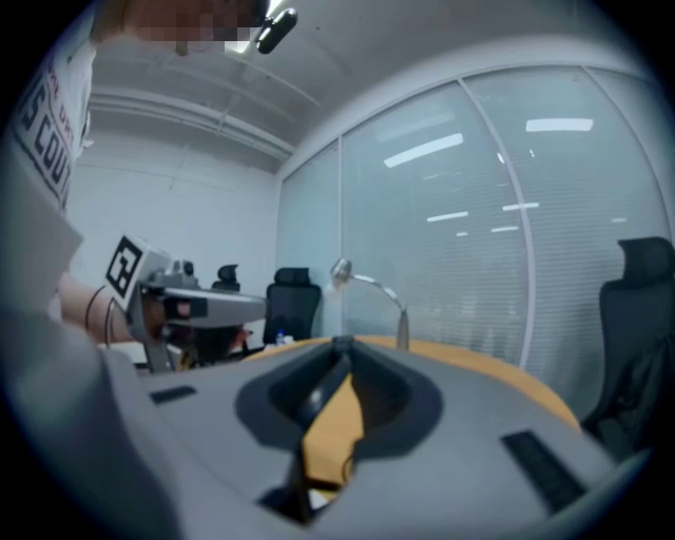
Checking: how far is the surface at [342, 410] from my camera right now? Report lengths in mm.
299 mm
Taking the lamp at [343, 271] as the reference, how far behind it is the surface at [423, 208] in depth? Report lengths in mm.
364 mm
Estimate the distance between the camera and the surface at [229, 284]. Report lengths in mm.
1319 mm
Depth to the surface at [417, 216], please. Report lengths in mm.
805 mm
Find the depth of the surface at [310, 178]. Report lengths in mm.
1527 mm
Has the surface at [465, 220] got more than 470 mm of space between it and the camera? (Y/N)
Y
